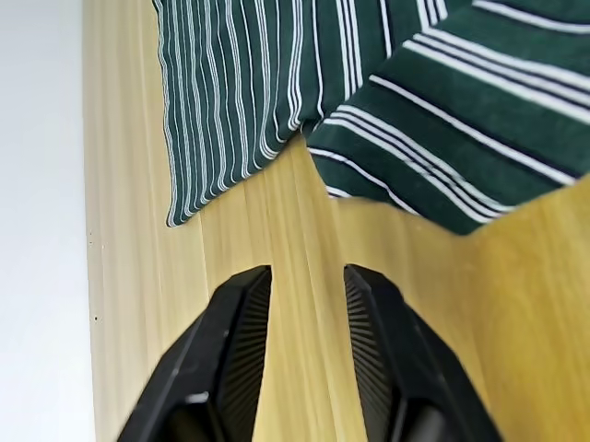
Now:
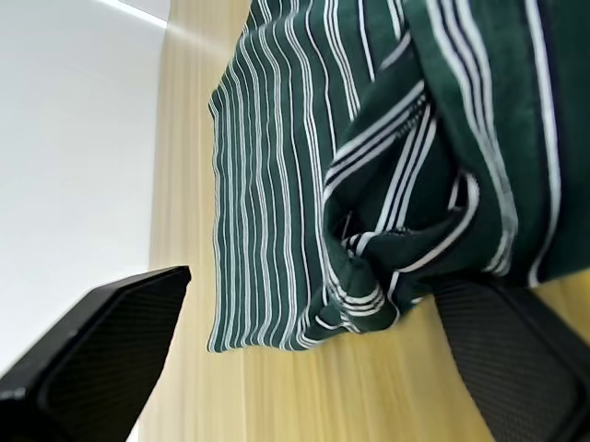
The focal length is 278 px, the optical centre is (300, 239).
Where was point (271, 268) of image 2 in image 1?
[224, 123]
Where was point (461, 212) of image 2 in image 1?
moved
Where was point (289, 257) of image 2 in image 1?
[239, 103]
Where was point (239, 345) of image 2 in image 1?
[199, 204]
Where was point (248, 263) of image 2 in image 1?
[202, 132]
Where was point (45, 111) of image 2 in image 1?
out of view
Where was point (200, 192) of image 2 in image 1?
[146, 94]
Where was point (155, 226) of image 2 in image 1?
[92, 155]
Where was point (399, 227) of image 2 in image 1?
moved
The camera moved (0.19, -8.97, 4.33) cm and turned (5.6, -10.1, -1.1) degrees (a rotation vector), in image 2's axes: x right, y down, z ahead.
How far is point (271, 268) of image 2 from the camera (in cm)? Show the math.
Same point in image 1: (224, 123)
Lens distortion: small
Corrected for the turn = (224, 123) rotated by (-5.6, 10.1, 1.1) degrees = (278, 156)
Parallax in y = 156 − 268 = -112 px
Pixels from centre = 156 − 239 = -83 px
Depth = (focal length × move down − pixels from centre × move ahead) ÷ parallax = (278 × (-8.97) − (-83) × 4.33) ÷ (-112) = (-2493.66 − (-359.39)) ÷ (-112) = -2134.27 ÷ (-112) = 19.1 cm
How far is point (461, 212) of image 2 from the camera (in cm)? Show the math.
Same point in image 1: it moved, so can't triangulate
Depth ≈ 8.4 cm
